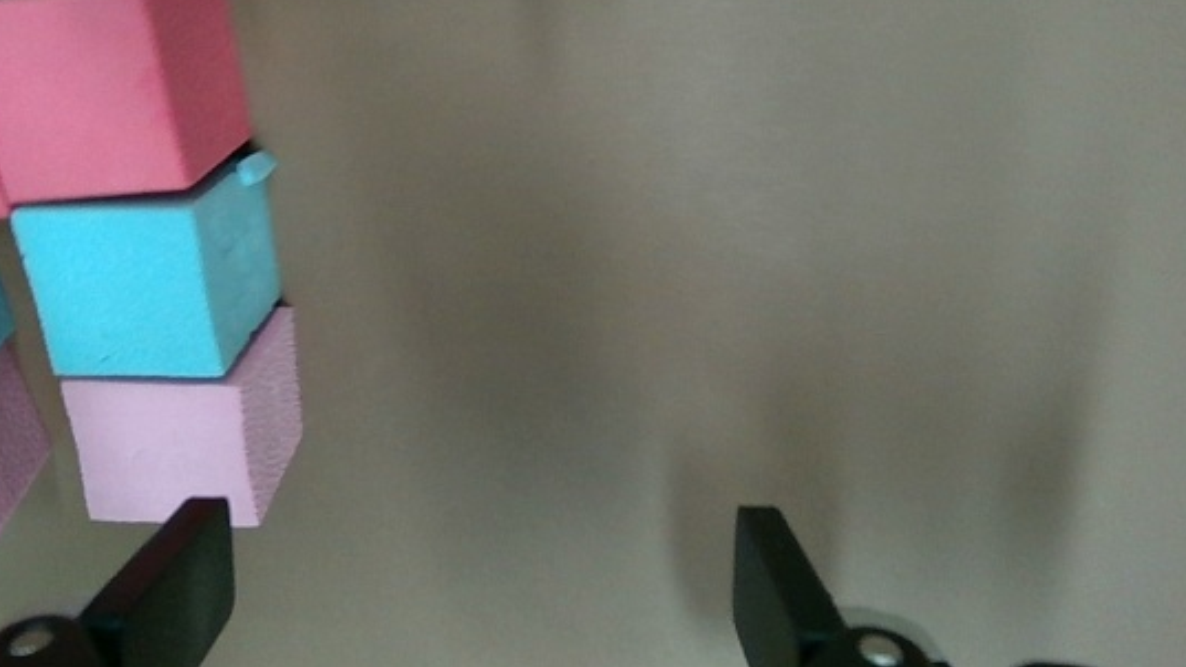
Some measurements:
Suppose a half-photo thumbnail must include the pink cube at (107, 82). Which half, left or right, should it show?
left

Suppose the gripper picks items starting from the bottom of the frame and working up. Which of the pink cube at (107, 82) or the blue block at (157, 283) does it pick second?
the pink cube

